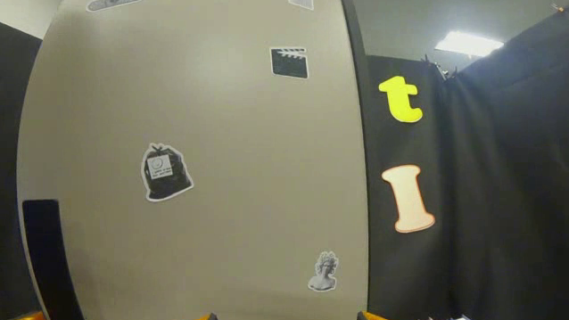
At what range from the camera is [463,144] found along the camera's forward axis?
40.25 inches

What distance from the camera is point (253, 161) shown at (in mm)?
247

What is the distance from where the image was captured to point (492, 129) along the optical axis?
906 millimetres

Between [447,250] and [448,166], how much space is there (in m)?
0.398

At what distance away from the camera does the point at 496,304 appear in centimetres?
65.3

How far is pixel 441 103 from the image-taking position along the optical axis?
1.201 meters

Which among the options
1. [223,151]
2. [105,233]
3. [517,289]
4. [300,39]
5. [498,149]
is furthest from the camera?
[498,149]

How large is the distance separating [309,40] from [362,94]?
0.313 ft

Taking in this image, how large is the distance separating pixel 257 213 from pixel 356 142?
0.148 metres

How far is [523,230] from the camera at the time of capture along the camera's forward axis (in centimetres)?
67.1

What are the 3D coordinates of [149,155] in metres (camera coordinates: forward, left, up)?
(0.199, 0.102, 0.006)

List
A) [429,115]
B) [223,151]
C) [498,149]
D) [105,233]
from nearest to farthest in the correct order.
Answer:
[105,233] → [223,151] → [498,149] → [429,115]

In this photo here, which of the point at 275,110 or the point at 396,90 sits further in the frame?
the point at 396,90

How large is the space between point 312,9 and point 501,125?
971 millimetres

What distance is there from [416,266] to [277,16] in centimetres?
96.6

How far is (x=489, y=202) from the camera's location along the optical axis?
847 millimetres

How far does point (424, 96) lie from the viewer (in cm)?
122.9

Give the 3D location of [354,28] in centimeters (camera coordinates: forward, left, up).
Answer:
(34.4, -9.4, 20.8)

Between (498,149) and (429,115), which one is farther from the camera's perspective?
(429,115)

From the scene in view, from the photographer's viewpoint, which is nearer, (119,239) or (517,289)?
(119,239)

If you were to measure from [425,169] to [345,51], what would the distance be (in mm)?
893

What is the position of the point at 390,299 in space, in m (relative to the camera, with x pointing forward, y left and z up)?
(0.816, -0.366, -0.531)

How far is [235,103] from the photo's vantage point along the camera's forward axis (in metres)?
0.245
